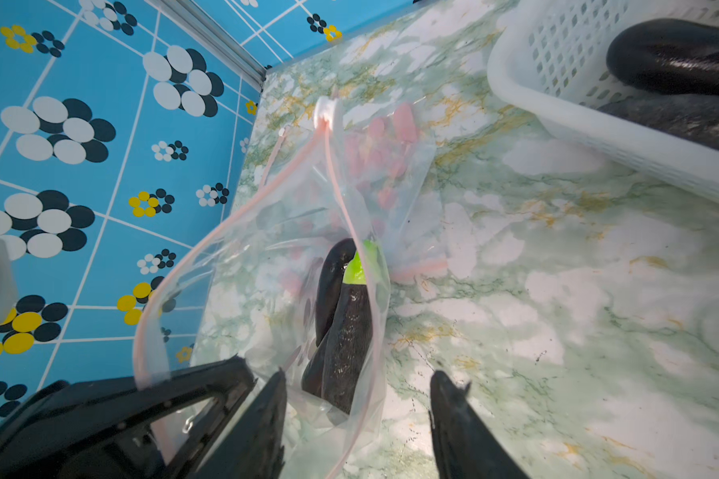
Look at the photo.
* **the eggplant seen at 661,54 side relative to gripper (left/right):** Right
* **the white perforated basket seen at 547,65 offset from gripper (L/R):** Right: 171 millimeters
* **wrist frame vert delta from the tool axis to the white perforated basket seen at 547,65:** Up: 107 millimeters
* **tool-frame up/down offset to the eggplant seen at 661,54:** Up: 113 millimeters
